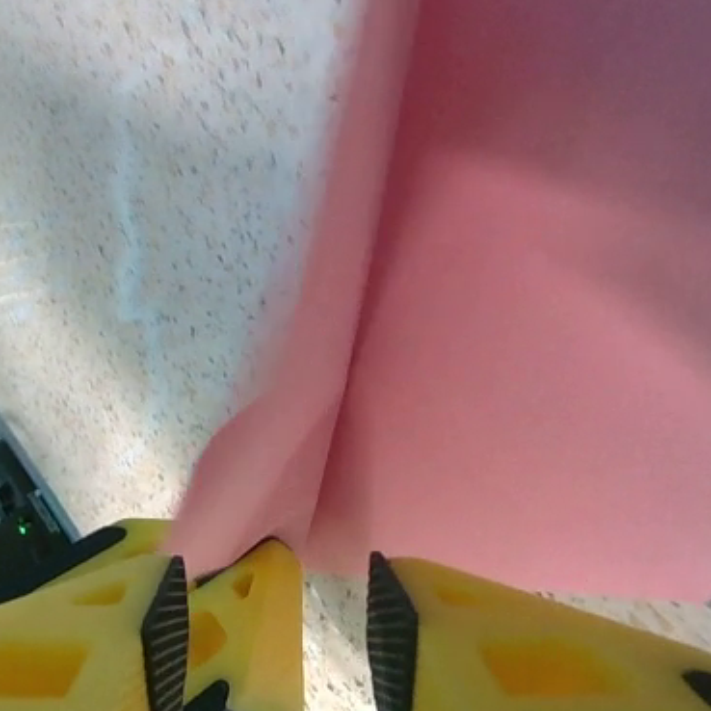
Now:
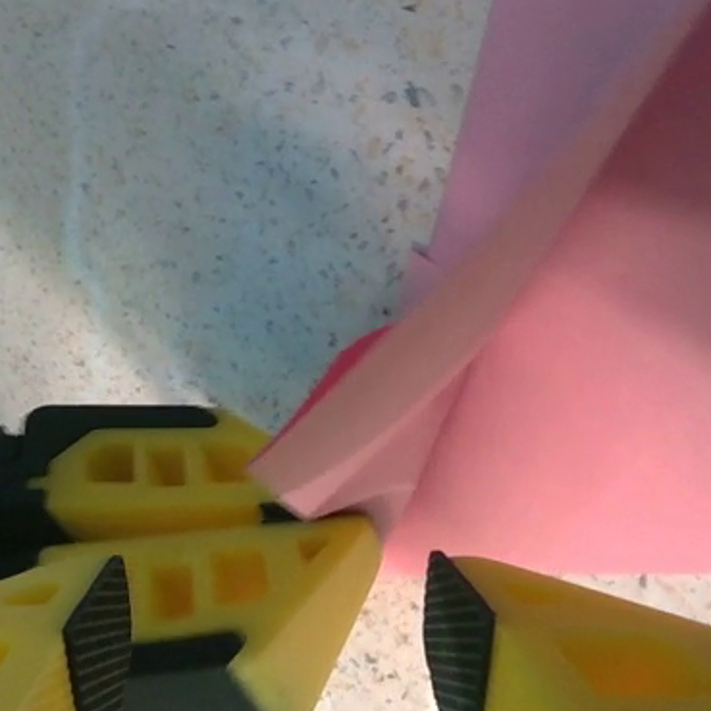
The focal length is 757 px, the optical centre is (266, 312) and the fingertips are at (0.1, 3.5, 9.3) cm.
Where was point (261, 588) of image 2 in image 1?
[221, 637]
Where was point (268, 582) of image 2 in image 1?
[225, 630]
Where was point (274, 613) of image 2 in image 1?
[240, 652]
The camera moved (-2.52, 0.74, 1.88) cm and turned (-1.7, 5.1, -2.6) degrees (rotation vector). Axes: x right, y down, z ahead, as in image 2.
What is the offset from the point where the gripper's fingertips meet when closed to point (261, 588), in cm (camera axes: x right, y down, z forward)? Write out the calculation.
In image 1: (221, 637)
Lens distortion: small
Without the rotation = (221, 637) rotated by (1.7, -5.1, 2.6) degrees = (140, 610)
Shift in x = 140 − 261 = -121 px
Pixels from centre = 140 − 266 = -126 px
Depth = (focal length × move right − pixels from centre × move ahead) ÷ shift = (757 × (-2.52) − (-126) × 1.88) ÷ (-121) = (-1907.64 − (-236.88)) ÷ (-121) = -1670.76 ÷ (-121) = 13.8 cm
Right of the camera = (x − centre x) × depth ÷ focal length = (261 − 266) × 13.8 ÷ 757 = -0.1 cm
Down from the camera = (y − centre y) × depth ÷ focal length = (588 − 312) × 13.8 ÷ 757 = 5.0 cm
Offset = (right, down, depth) − fingertips = (-0.1, 5.0, 13.8) − (0.1, 3.5, 9.3) = (-0.2, 1.5, 4.5) cm
Between the fingers? no
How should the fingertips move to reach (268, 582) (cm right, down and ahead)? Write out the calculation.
In image 1: (225, 630)
Lens distortion: small
Without the rotation = (225, 630) rotated by (1.7, -5.1, 2.6) degrees = (144, 603)
Shift in x = 144 − 268 = -124 px
Pixels from centre = 144 − 266 = -122 px
Depth = (focal length × move right − pixels from centre × move ahead) ÷ shift = (757 × (-2.52) − (-122) × 1.88) ÷ (-124) = (-1907.64 − (-229.36)) ÷ (-124) = -1678.28 ÷ (-124) = 13.5 cm
Right of the camera = (x − centre x) × depth ÷ focal length = (268 − 266) × 13.5 ÷ 757 = 0.0 cm
Down from the camera = (y − centre y) × depth ÷ focal length = (582 − 312) × 13.5 ÷ 757 = 4.8 cm
Offset = (right, down, depth) − fingertips = (0.0, 4.8, 13.5) − (0.1, 3.5, 9.3) = (-0.1, 1.3, 4.2) cm
Between the fingers? no
